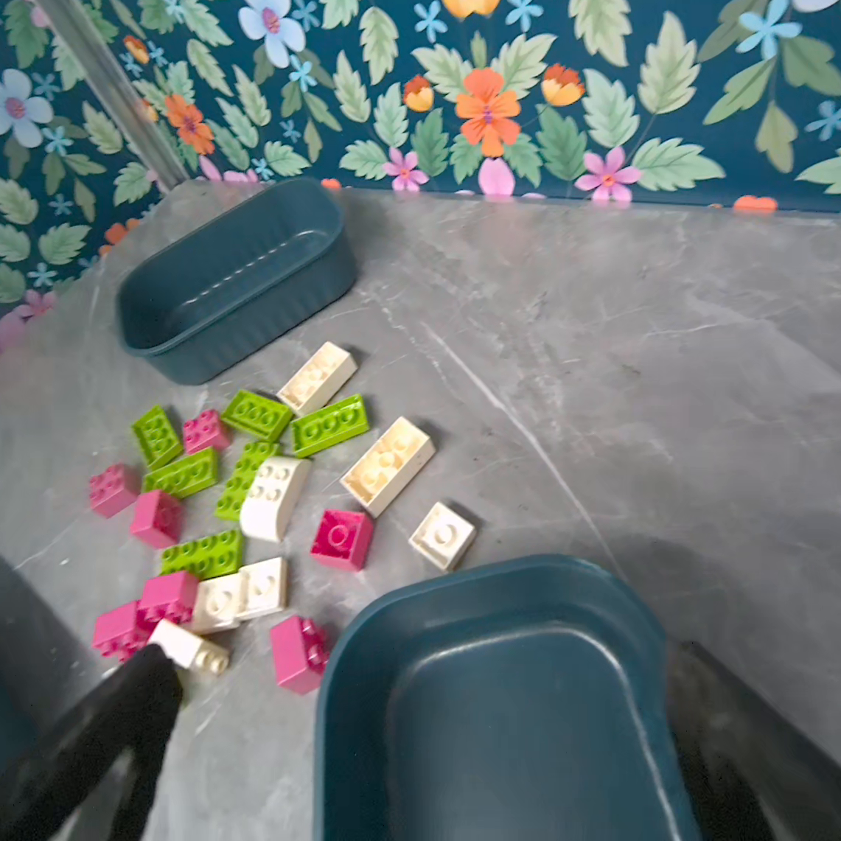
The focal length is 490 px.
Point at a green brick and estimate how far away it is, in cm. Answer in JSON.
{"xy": [253, 415], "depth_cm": 44.7}
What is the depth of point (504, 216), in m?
0.52
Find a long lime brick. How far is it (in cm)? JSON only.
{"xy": [208, 556], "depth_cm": 37.3}
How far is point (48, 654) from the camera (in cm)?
36.9
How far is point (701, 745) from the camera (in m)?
0.08
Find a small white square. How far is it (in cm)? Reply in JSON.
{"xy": [444, 535], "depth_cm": 32.6}
